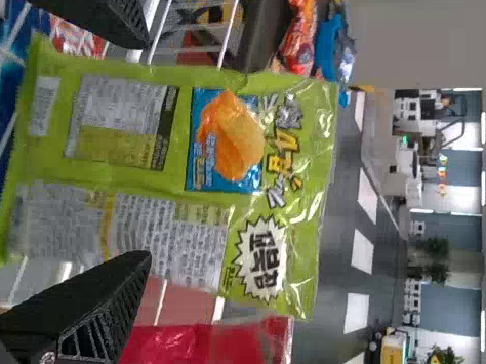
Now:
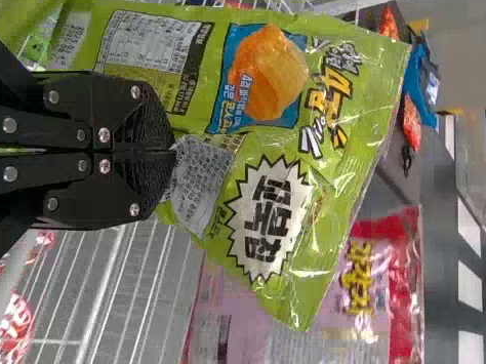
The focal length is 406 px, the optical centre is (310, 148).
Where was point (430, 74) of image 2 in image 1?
[345, 49]
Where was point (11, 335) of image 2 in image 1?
out of view
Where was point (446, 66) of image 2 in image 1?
[363, 40]
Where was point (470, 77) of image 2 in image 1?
[385, 55]
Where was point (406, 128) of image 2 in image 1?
hidden
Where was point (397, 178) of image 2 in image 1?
hidden
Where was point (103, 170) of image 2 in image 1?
moved
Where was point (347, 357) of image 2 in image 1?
out of view
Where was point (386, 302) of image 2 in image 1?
out of view
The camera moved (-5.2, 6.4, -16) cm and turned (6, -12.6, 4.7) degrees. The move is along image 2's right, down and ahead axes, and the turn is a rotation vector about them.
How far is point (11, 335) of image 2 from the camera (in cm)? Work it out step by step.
In image 1: out of view, so can't triangulate
Depth by eye ≈ 51.1 cm
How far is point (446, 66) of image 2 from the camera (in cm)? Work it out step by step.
In image 1: (363, 40)
Lens distortion: small
Corrected for the turn = (363, 40) rotated by (-6, 12.6, -4.7) degrees = (448, 72)
Disparity in y = 72 − 66 = 6 px, too small to triangulate
Depth by eye ≈ 211.0 cm
